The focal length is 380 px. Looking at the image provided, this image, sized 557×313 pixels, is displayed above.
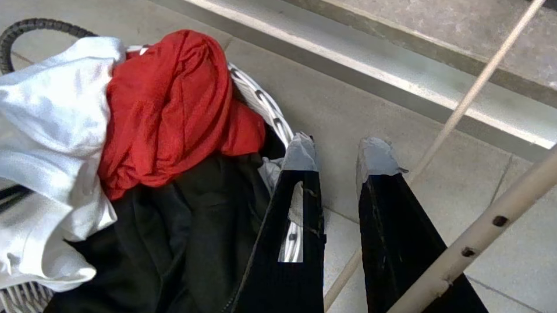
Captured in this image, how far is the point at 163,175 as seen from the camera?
406 mm

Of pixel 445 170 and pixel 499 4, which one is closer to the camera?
pixel 499 4

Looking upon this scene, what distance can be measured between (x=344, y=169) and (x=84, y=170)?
0.460 metres

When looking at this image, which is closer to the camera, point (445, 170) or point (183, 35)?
point (183, 35)

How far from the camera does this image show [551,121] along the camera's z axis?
1.665ft

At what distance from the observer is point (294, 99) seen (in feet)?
2.478

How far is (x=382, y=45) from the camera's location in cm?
55.6

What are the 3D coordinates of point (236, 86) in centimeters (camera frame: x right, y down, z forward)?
(-4.5, -7.7, 42.7)

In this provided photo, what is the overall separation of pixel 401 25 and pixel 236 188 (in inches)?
10.79

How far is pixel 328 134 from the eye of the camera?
2.386 ft

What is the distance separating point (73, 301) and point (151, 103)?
0.776 ft

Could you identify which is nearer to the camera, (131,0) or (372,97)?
(372,97)

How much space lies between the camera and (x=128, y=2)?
0.873m

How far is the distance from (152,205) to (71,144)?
0.102m

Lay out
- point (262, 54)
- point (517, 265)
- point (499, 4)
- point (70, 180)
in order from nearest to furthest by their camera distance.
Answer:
point (70, 180), point (499, 4), point (517, 265), point (262, 54)

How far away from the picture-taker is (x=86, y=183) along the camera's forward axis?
372mm

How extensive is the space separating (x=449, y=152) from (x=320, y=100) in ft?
0.852

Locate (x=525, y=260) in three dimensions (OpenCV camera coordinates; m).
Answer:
(0.423, 0.178, 0.609)

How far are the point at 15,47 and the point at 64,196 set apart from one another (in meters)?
0.759

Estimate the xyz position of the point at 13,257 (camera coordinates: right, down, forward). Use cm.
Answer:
(-25.1, 9.6, 37.5)

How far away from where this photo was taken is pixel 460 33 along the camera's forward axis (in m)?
0.426

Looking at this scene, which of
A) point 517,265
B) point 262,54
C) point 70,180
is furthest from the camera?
point 262,54

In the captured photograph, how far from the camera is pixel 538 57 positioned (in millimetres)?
400
